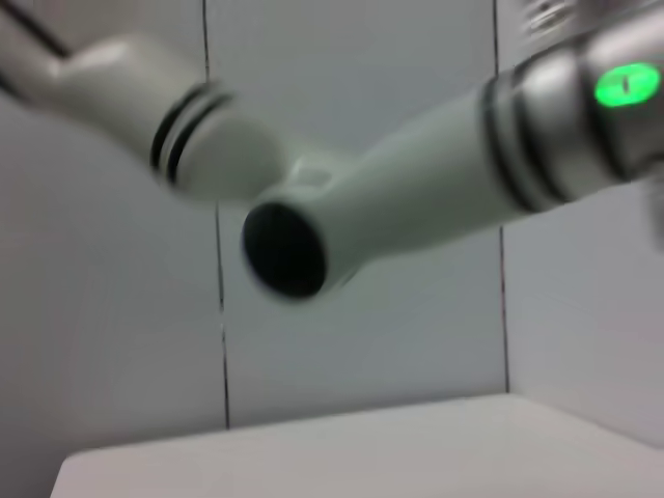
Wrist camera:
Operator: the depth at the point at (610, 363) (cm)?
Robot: 71.9
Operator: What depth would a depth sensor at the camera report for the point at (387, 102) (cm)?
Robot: 79.7
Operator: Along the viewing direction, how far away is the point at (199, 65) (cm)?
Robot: 73.3
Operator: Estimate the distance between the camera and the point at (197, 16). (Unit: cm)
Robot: 72.9
